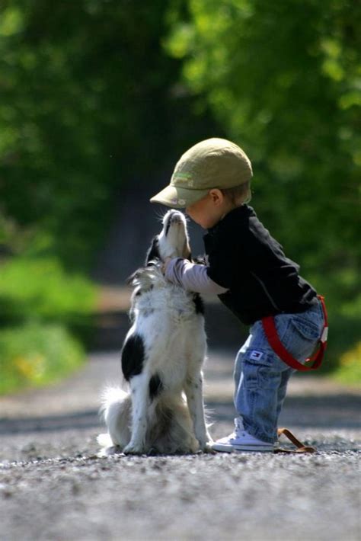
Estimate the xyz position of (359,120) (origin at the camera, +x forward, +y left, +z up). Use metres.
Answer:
(34.37, -2.60, 2.18)

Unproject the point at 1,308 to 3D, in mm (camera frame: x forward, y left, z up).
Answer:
(51625, 3917, -823)

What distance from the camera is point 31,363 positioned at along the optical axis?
4062 centimetres

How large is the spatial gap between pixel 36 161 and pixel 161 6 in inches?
422

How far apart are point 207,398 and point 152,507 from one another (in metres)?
21.2

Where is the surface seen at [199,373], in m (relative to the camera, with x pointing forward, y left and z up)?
(13.65, -0.11, -0.60)

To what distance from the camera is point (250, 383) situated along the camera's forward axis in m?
13.3

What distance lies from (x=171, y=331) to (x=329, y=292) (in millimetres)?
37305

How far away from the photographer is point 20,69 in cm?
4881

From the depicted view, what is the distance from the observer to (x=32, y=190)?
51156 millimetres

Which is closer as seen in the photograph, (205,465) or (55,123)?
(205,465)

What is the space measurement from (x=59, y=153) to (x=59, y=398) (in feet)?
58.5

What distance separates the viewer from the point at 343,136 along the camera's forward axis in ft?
113

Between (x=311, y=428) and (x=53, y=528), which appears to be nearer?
(x=53, y=528)

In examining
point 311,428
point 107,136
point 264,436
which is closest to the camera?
point 264,436

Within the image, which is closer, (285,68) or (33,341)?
(285,68)

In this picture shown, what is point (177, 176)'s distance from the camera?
45.0ft

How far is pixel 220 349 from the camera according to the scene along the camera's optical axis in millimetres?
52781

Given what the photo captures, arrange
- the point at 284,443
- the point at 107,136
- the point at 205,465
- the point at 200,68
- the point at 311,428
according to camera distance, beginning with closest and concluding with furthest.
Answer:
the point at 205,465 < the point at 284,443 < the point at 311,428 < the point at 200,68 < the point at 107,136

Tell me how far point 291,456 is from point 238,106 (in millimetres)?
26443

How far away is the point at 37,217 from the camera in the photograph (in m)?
52.4

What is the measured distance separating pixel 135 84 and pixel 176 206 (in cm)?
5707

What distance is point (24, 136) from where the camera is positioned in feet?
164
